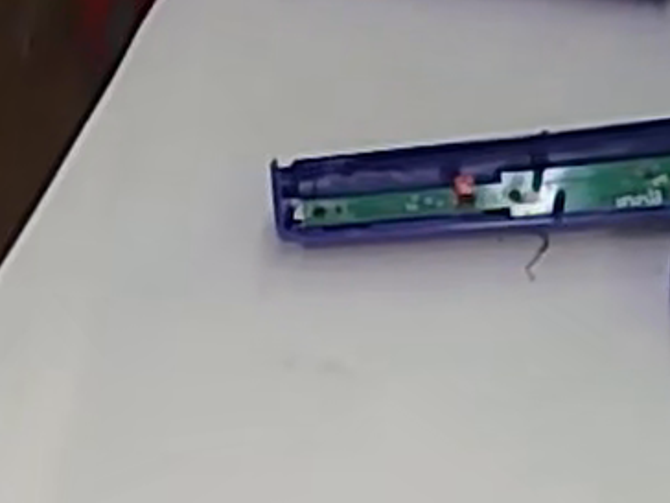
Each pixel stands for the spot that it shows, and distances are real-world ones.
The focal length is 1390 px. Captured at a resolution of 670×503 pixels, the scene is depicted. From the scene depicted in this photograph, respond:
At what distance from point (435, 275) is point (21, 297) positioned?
12.4cm

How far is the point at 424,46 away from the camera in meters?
0.50

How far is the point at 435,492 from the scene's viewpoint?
37.9 cm

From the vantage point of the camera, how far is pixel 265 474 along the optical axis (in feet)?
1.24

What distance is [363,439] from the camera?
1.265ft

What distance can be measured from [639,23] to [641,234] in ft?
0.36

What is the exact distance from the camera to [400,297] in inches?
16.74

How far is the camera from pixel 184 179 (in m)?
0.45

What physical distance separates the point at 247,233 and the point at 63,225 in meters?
0.06

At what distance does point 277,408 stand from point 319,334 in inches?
1.19

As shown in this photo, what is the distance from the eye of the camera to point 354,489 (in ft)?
1.24

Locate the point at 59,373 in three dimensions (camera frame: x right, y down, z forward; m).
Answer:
(-0.076, 0.034, 0.396)

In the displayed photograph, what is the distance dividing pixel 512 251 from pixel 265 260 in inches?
3.06

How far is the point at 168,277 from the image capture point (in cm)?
42.5

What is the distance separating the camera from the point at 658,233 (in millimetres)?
440

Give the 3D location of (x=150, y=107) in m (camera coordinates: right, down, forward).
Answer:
(-0.062, -0.049, 0.487)

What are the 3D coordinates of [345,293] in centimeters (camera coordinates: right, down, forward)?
(0.3, 1.3, 42.5)

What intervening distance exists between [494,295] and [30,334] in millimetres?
137
